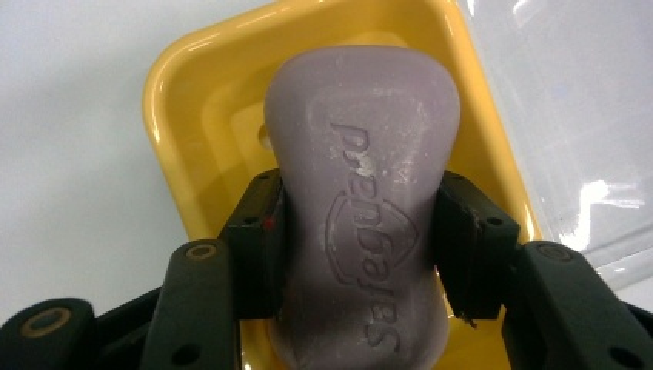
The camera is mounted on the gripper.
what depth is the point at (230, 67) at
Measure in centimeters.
10.0
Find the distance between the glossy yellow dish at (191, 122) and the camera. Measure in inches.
4.0
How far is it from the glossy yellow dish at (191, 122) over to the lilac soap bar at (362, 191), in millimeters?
58
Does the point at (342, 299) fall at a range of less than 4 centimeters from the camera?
no
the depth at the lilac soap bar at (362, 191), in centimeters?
7.7
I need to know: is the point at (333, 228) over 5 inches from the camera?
no
